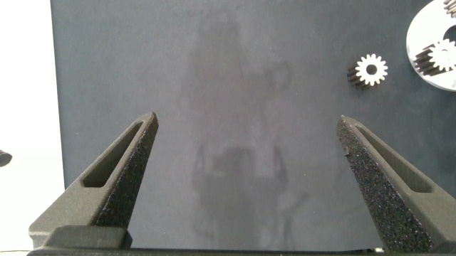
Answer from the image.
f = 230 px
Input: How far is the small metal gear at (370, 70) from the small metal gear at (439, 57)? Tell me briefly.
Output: approx 0.078 metres
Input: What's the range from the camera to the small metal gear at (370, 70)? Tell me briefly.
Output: Around 0.316 metres.
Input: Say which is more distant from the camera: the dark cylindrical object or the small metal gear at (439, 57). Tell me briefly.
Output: Probably the dark cylindrical object.
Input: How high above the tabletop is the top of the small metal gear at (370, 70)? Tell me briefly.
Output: It reaches 0.026 metres.
